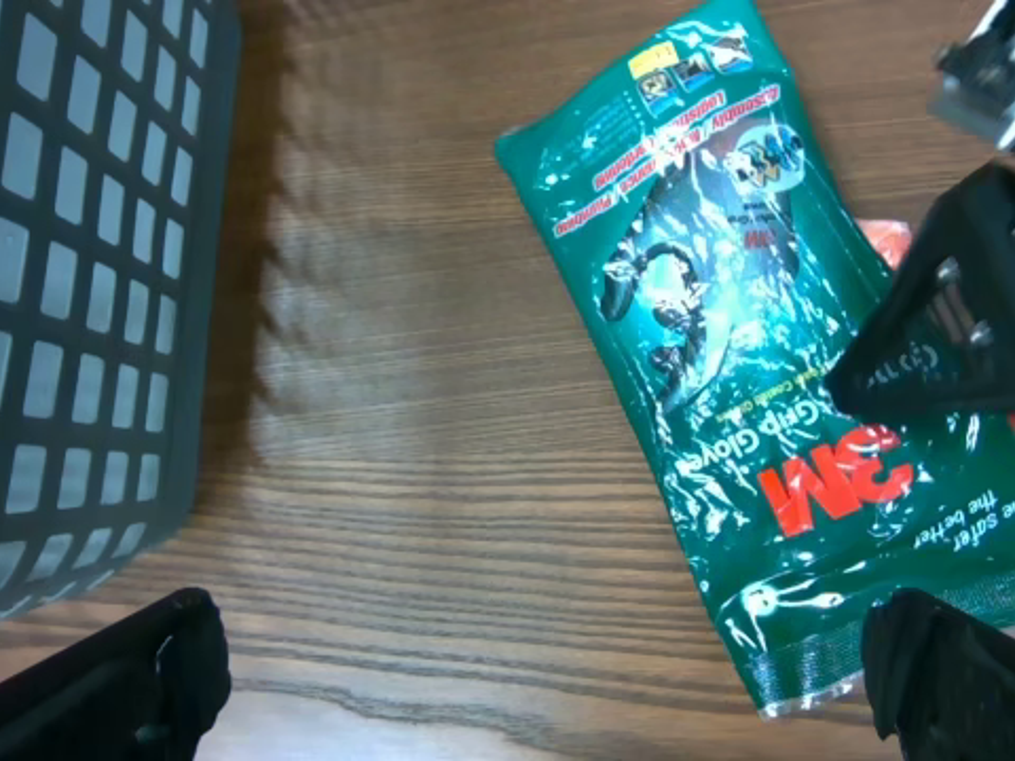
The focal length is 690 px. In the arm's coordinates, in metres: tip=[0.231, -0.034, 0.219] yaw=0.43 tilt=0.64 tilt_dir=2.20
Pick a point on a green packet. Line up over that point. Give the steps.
Green packet: pixel (834, 510)
Spot straight below the gripper: (623, 539)
Error right in the picture ≈ 0.087 m
Error up in the picture ≈ 0.014 m
Picture right, in the arm's axes = (cos(yaw), sin(yaw)) = (cos(0.43), sin(0.43)) = (0.909, 0.417)
Picture up, in the arm's axes = (-sin(yaw), cos(yaw)) = (-0.417, 0.909)
Move = error right × picture right + error up × picture up = 0.087 × (0.909, 0.417) + 0.014 × (-0.417, 0.909) = (0.073, 0.049) m
Target = tip + move = (0.231, -0.034) + (0.073, 0.049) = (0.304, 0.015) m
Distance to move = √(0.073² + 0.049²) = 0.088 m
Lined up already (within 0.02 m)? 0.088 ≥ 0.02, so no
